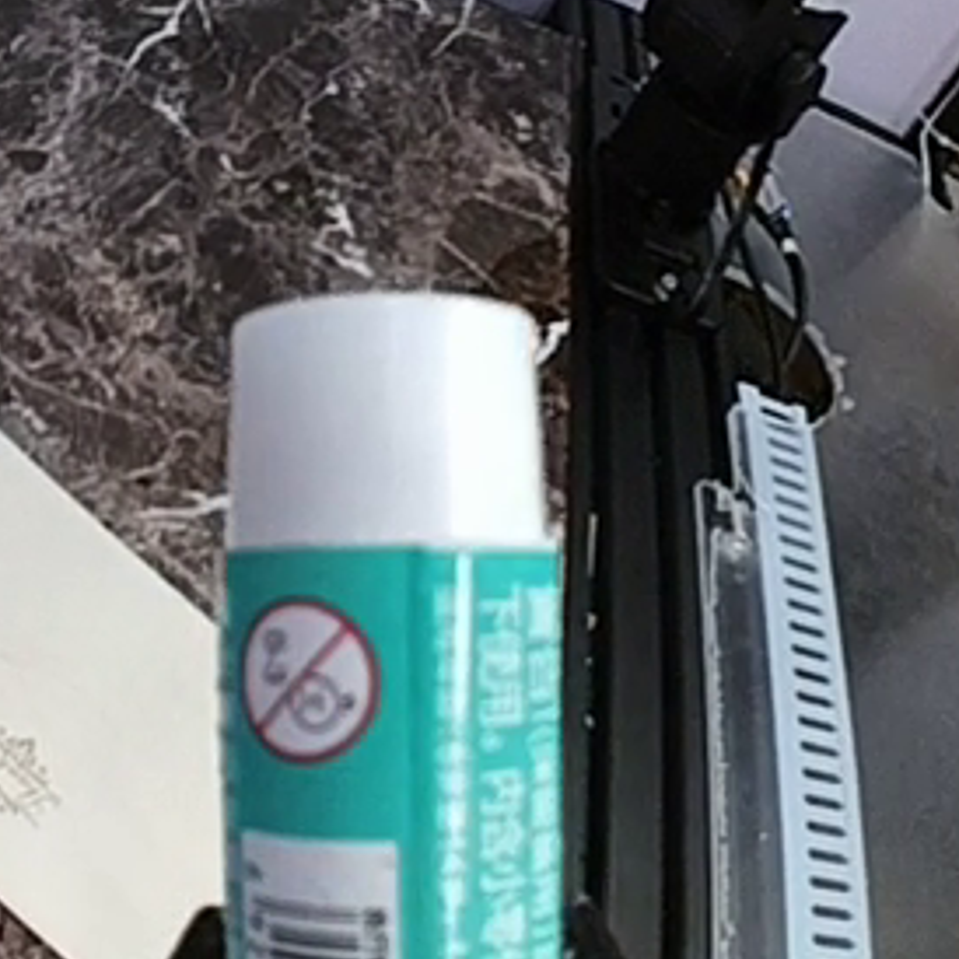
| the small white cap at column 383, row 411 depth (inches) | 3 |
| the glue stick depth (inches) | 3 |
